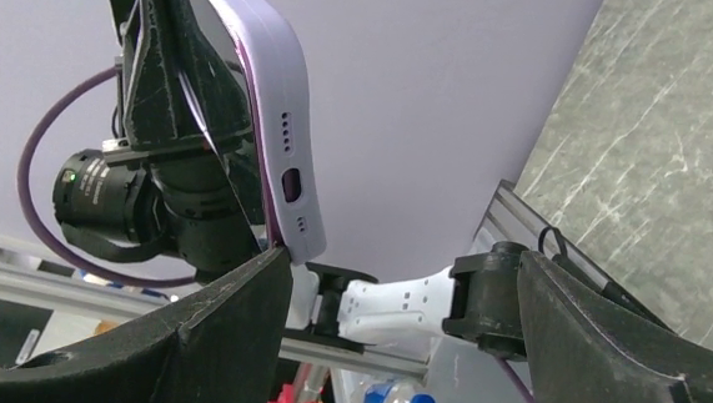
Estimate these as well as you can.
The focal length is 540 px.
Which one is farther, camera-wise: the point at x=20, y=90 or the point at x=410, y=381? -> The point at x=410, y=381.
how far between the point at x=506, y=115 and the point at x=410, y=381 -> Roughly 39.7 centimetres.
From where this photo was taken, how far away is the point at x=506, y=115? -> Roughly 70.0 centimetres.
